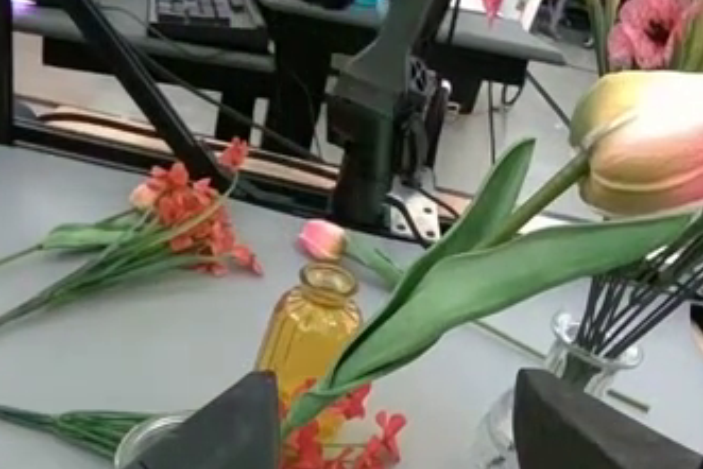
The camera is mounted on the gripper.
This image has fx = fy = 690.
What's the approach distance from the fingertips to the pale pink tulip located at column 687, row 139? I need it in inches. That'd be 1.8 inches.
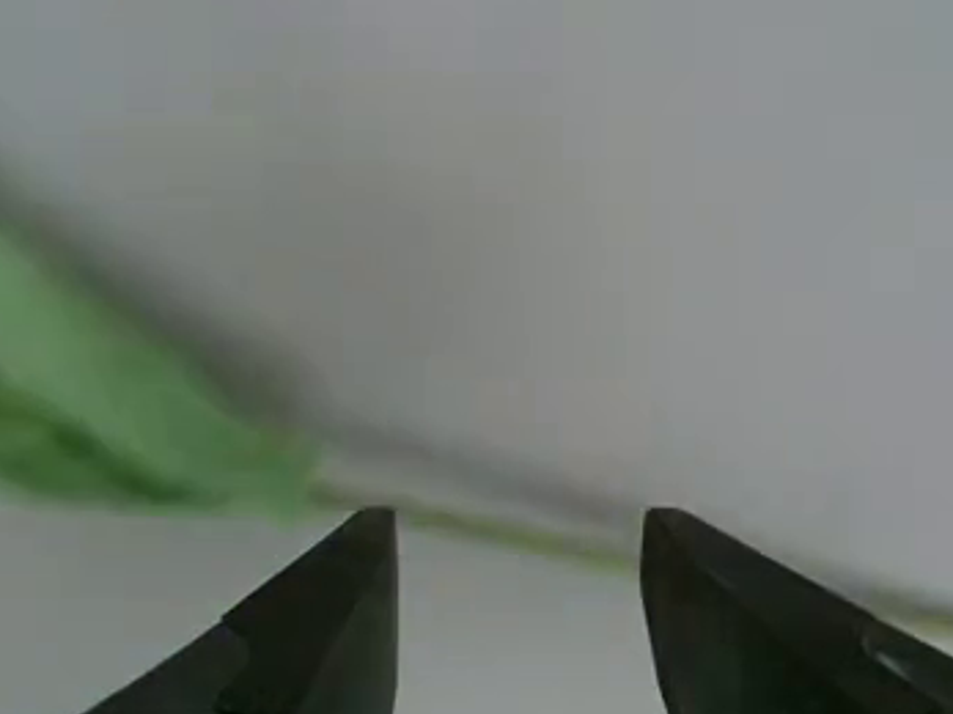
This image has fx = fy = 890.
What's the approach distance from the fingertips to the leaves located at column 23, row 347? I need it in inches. That'd be 0.9 inches.
